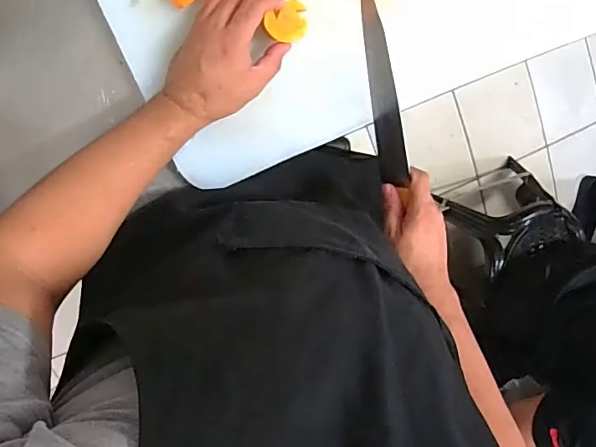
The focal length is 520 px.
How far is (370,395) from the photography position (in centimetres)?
27.4

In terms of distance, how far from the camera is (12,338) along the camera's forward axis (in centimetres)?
25.9

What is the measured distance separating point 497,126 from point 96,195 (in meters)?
1.288

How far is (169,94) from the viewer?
45.9 centimetres

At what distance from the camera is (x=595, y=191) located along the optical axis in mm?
1452

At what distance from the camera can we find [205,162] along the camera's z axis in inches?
21.14

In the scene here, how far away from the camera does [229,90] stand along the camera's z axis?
1.536 ft

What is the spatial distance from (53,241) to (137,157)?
0.110 m

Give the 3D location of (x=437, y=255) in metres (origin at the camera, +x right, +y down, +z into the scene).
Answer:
(0.154, 0.034, 0.551)

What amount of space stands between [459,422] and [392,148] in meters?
0.321

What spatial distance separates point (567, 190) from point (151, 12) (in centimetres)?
142.2

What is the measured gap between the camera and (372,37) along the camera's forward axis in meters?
0.493

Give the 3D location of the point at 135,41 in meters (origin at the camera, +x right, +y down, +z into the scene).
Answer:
(-0.160, -0.186, 0.478)

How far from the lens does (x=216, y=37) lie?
445 mm

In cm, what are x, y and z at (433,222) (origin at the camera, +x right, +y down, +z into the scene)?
(15.0, -0.1, 55.2)

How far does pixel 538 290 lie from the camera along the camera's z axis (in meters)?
0.974
